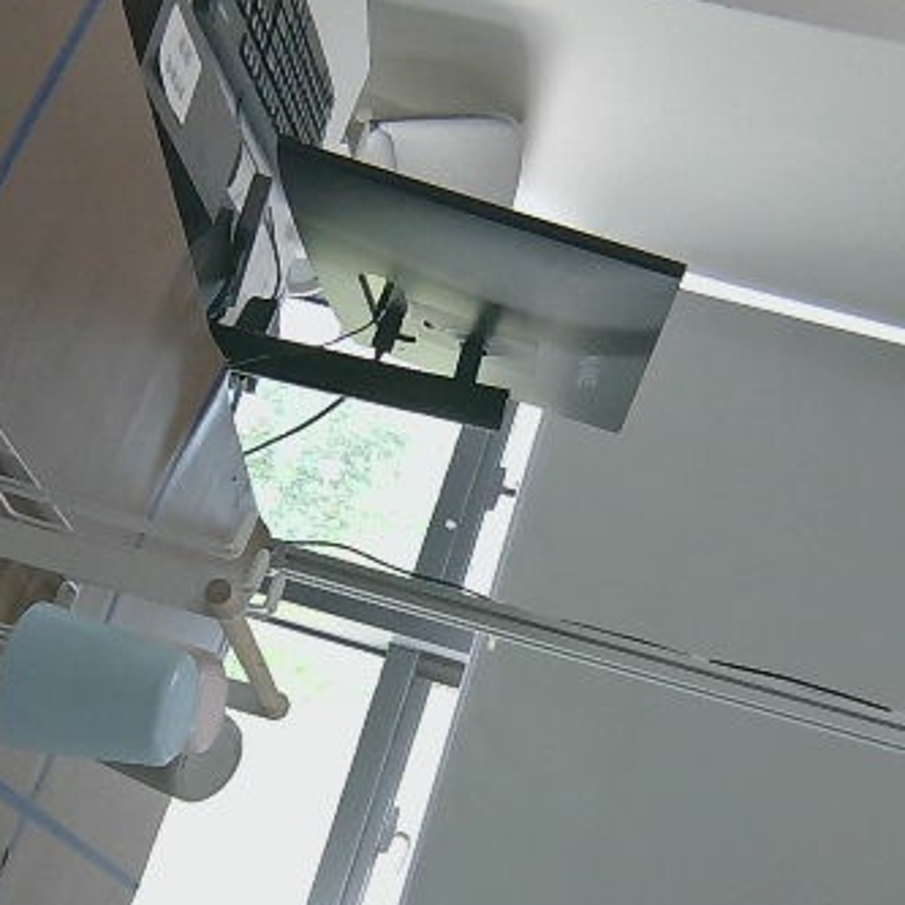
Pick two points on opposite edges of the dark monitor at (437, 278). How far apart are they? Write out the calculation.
True size ≈ 31.5 cm
Opposite edges: (299, 233), (653, 350)
Size in pixels = √((653 - 299)² + (350 - 233)²) = 373 px
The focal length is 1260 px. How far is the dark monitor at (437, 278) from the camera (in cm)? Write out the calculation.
Distance = focal length · true size / size in pixels = 1260 · 31.5 / 373 = 106.4 cm
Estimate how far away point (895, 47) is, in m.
2.04
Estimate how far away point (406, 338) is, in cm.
125.6
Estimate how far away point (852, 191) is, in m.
2.38
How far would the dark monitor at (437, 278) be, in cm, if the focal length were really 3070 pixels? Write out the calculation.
Distance = focal length · true size / size in pixels = 3070 · 31.5 / 373 = 259.3 cm
